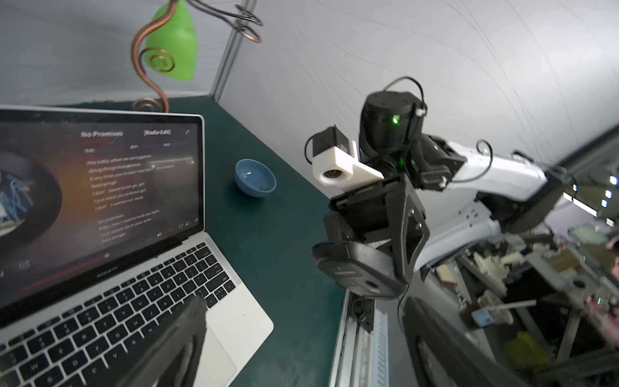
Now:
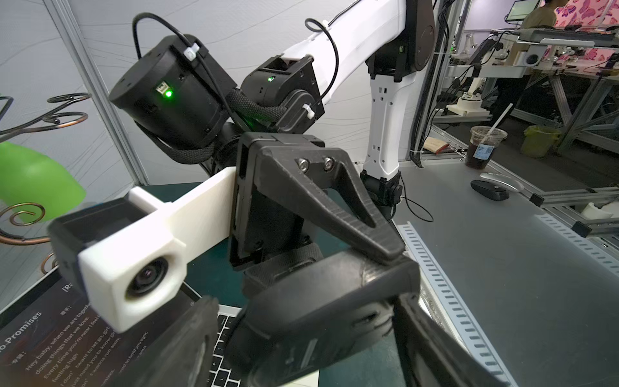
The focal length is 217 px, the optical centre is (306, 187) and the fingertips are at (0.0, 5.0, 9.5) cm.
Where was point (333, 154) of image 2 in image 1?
[423, 226]
